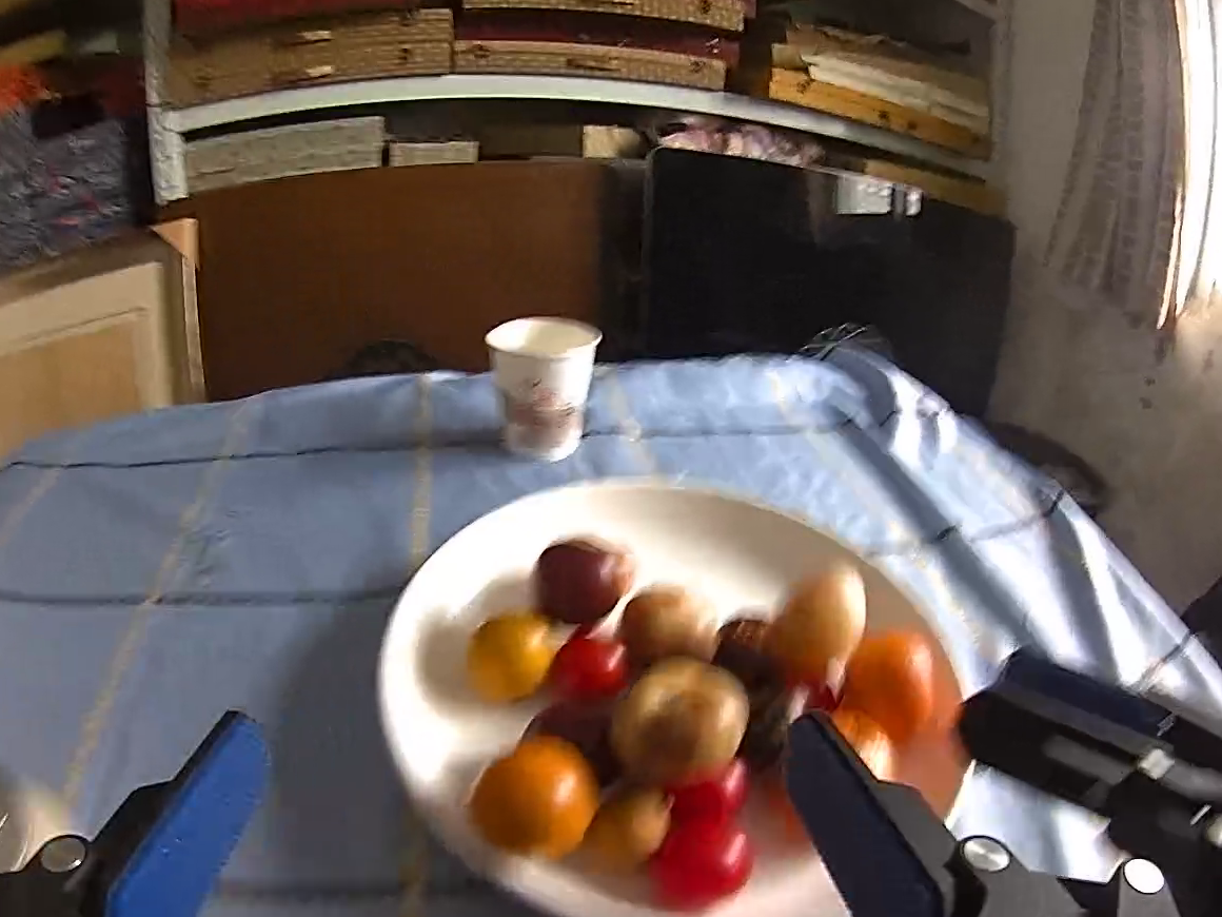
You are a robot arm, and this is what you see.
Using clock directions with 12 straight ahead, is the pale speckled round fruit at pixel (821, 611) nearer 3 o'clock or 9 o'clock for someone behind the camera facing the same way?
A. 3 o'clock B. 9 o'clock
A.

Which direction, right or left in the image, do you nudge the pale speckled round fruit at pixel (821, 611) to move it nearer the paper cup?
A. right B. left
B.

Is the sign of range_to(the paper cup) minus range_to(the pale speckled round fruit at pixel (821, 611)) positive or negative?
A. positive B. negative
A.

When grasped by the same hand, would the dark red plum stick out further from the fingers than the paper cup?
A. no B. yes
A.

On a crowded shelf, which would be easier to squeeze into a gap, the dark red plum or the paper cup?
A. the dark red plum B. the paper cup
A.

